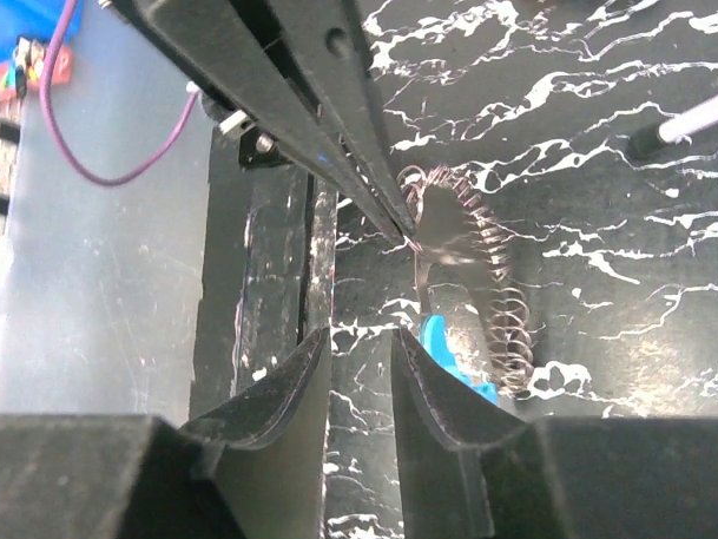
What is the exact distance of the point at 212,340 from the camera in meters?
0.457

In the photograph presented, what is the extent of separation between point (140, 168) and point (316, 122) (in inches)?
17.85

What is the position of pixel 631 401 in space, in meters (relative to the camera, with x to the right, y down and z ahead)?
(0.179, 0.087, 0.297)

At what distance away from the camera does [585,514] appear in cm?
2.9

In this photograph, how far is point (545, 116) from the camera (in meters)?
0.354

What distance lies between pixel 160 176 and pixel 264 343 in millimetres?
245

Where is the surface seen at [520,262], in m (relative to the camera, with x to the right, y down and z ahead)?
(0.121, -0.005, 0.343)

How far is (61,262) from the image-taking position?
0.588 meters

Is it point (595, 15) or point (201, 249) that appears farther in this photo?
point (201, 249)

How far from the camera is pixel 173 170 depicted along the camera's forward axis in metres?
0.524

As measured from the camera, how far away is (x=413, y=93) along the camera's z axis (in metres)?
0.407

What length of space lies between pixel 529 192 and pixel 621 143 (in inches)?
2.76

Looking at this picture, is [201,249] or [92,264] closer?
[201,249]

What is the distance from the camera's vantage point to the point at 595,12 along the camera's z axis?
35.1cm

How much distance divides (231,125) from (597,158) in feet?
0.854

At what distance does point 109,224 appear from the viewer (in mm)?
558

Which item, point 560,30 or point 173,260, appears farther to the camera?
point 173,260

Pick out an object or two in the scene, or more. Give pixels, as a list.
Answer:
- keyring [492,294]
